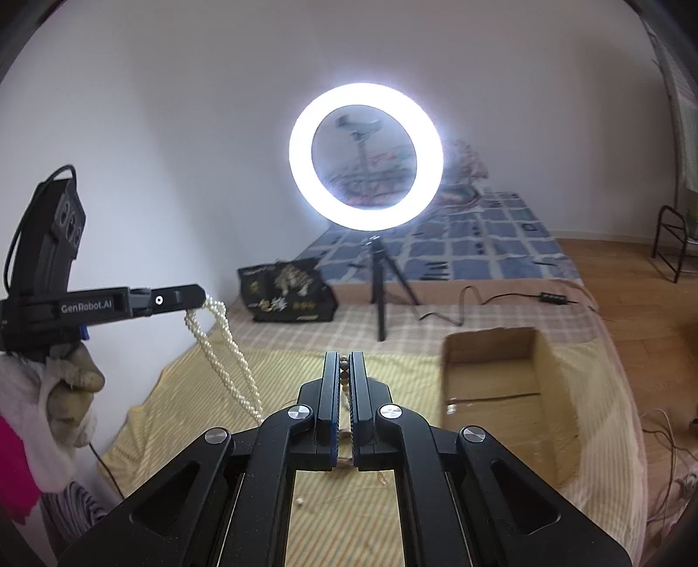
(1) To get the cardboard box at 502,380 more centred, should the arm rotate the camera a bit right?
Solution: yes
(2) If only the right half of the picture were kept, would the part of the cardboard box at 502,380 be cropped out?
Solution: no
